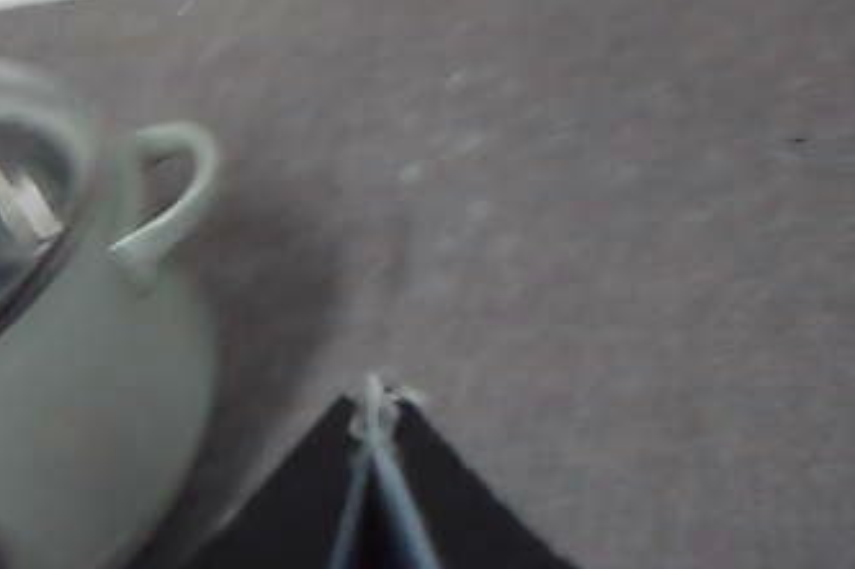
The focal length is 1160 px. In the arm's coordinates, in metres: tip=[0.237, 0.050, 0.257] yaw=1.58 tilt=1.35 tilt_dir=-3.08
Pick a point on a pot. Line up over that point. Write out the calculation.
Pot: at (57, 408)
Going straight down, the gripper lands: below the image
Gap right in the image ≈ -0.138 m
Gap up in the image ≈ 0.173 m
Image right, in the arm's axes = (cos(yaw), sin(yaw)) = (cos(1.58), sin(1.58)) = (-0.009, 1.000)
Image up, in the arm's axes = (-sin(yaw), cos(yaw)) = (-1.000, -0.009)
Move = gap right * image right + gap up * image up = -0.138 * (-0.009, 1.000) + 0.173 * (-1.000, -0.009) = (-0.172, -0.140) m
Target = tip + move = (0.237, 0.050) + (-0.172, -0.140) = (0.065, -0.090) m
Length of the move = sqrt((-0.172)^2 + (-0.140)^2) = 0.222 m
Lined up before the move (within 0.02 m)? 0.222 >= 0.02, so no
